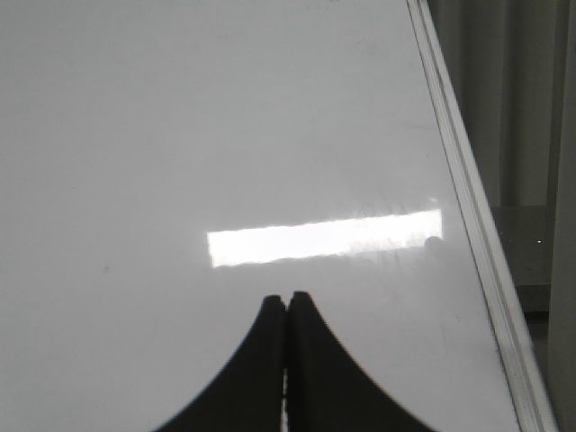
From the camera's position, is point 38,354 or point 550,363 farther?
point 38,354

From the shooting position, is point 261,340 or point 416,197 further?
point 416,197

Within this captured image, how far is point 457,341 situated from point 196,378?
155mm

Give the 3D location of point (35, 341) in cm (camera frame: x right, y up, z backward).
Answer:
(-15.9, -8.4, -27.6)

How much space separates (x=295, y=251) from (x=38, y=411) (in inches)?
6.99

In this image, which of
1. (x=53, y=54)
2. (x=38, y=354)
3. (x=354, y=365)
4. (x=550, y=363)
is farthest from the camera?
(x=53, y=54)

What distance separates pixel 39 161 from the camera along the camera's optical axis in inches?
14.39

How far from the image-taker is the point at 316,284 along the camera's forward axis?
28.9 cm

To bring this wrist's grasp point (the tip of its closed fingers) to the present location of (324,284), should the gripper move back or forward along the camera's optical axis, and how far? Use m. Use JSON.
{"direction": "forward", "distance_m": 0.171}

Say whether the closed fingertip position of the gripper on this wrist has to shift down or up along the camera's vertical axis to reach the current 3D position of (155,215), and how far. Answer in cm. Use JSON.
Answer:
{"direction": "up", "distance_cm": 2.5}

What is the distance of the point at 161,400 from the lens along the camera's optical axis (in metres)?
0.253

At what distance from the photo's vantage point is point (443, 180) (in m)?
0.326

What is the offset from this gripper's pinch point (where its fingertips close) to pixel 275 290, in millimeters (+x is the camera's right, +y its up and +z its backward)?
(-11, -23, -172)

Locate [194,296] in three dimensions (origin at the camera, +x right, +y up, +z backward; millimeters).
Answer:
(-63, -59, -290)

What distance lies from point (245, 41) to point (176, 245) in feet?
0.725

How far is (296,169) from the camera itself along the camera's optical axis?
13.61 inches

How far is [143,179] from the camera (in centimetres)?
34.9

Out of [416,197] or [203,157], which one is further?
[203,157]

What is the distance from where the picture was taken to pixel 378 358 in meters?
0.261

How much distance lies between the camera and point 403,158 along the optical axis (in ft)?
1.121

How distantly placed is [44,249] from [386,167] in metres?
0.256

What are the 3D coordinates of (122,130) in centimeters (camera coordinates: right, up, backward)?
(-14.5, 6.6, -38.1)

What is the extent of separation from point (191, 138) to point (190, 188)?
0.053 metres

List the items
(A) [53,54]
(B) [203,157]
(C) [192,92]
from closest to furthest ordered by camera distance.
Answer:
(B) [203,157] → (C) [192,92] → (A) [53,54]

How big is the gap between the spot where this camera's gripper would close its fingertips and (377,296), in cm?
17.4

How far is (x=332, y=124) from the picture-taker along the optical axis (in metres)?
0.369

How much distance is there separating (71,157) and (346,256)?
240mm
